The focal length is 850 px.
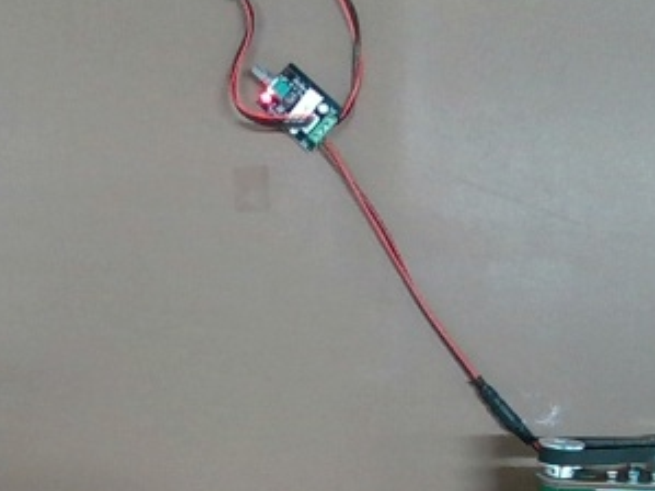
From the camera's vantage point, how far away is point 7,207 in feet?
1.805

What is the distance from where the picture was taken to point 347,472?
0.581 m

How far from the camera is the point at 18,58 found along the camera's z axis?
0.552 meters

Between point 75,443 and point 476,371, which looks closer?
point 75,443

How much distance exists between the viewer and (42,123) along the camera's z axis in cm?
55.4

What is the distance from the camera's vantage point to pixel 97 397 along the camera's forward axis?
1.829 ft

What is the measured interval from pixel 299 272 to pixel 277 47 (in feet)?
0.488

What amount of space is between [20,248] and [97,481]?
16.7cm

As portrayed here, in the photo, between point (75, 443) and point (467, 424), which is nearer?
point (75, 443)

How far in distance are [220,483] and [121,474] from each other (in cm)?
6.8

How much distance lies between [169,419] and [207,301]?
8.5 cm

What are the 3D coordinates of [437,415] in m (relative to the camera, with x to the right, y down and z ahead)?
(0.075, 0.118, 0.590)

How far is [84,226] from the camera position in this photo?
0.557 meters

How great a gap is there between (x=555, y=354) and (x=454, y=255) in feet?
0.324

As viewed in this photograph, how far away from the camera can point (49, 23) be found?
1.821 ft

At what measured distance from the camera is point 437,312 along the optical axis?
0.590 meters

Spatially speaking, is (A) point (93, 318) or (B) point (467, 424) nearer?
(A) point (93, 318)

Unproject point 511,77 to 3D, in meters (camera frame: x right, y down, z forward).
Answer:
(0.120, -0.109, 0.597)

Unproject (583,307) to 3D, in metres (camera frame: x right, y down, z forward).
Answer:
(0.174, 0.044, 0.604)

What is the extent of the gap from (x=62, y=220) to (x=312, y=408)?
21.1 cm

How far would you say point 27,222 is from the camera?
1.810ft
